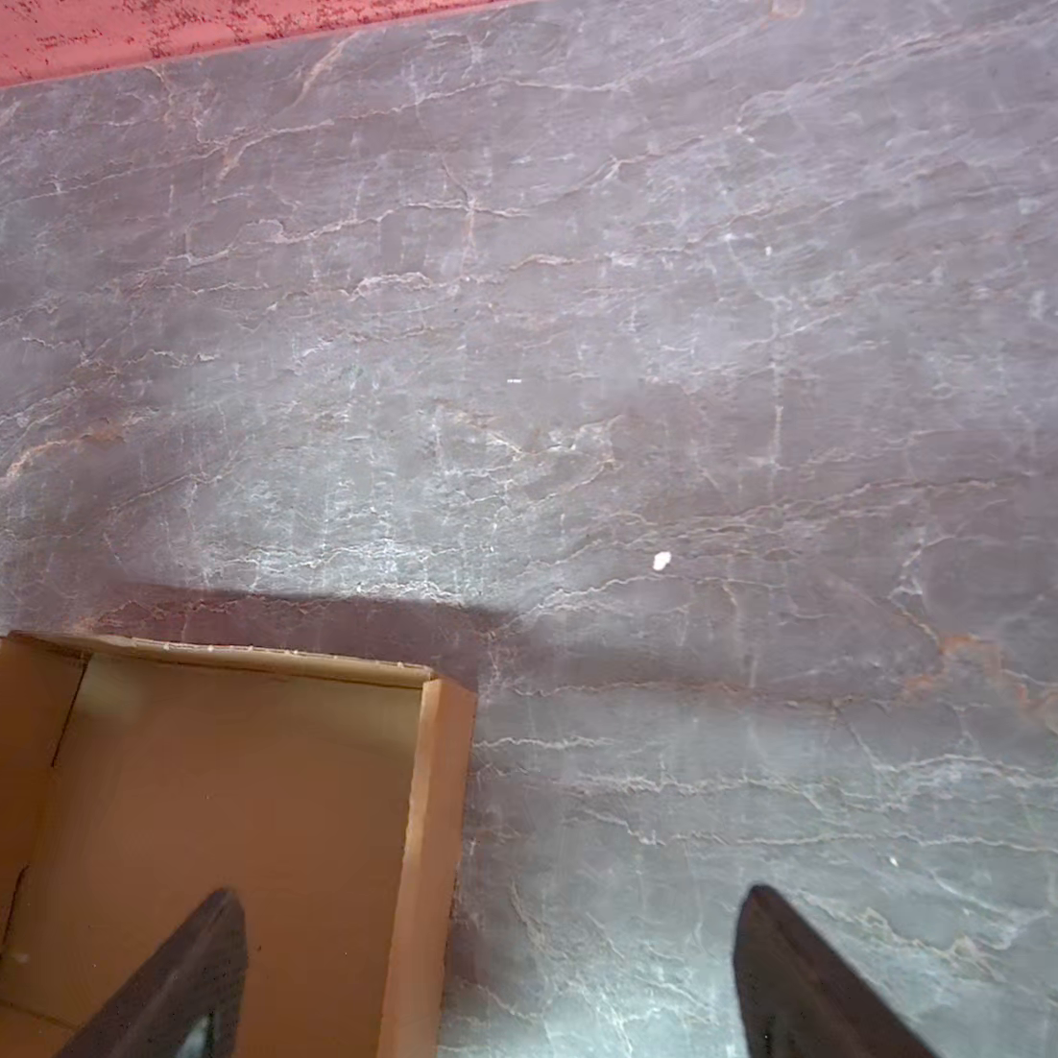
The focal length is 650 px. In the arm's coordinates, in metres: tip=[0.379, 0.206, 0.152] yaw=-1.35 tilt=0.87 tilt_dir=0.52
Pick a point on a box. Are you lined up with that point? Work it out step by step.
Box: at (175, 770)
Where the gripper would land, going straight down: (611, 860)
Error right in the picture ≈ -0.181 m
Error up in the picture ≈ 0.031 m
Picture right, in the arm's axes = (cos(yaw), sin(yaw)) = (cos(-1.35), sin(-1.35)) = (0.219, -0.976)
Picture up, in the arm's axes = (-sin(yaw), cos(yaw)) = (0.976, 0.219)
Move = error right × picture right + error up × picture up = -0.181 × (0.219, -0.976) + 0.031 × (0.976, 0.219) = (-0.009, 0.183) m
New position = tip + move = (0.379, 0.206) + (-0.009, 0.183) = (0.370, 0.389) m
Distance to move = √((-0.009)² + 0.183²) = 0.183 m
Lined up (within 0.02 m)? 0.183 ≥ 0.02, so no
